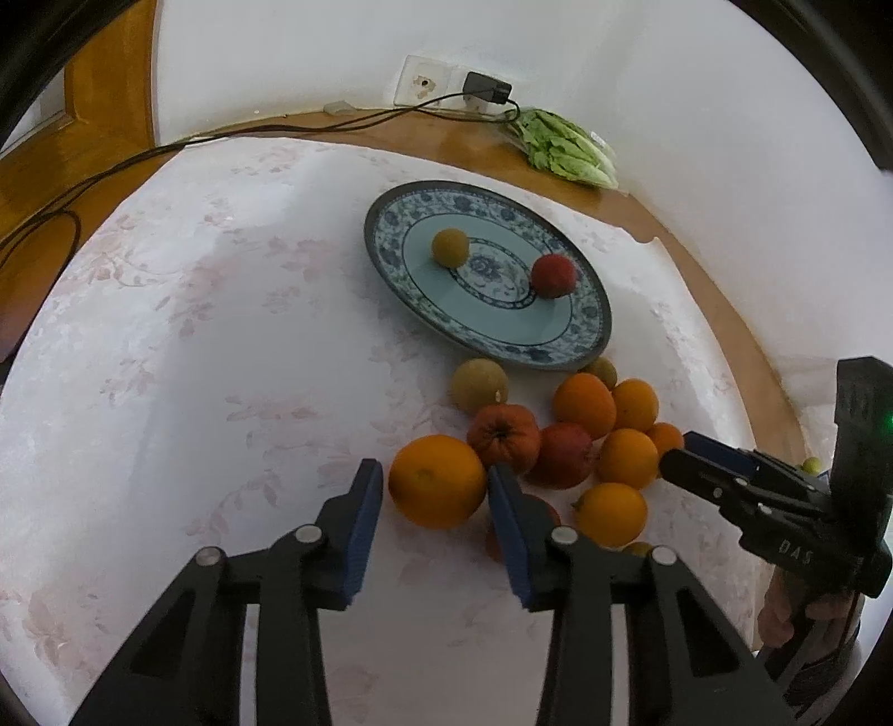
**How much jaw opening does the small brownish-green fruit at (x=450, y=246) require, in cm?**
Somewhere near 2.2 cm.

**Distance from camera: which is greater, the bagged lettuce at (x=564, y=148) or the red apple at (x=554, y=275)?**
It's the bagged lettuce.

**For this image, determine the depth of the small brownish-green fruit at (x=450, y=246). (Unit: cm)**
Depth: 19.0 cm.

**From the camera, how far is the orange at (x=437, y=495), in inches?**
The orange at (x=437, y=495) sits about 4.2 in away.

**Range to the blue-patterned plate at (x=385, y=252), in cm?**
Depth: 18.7 cm.

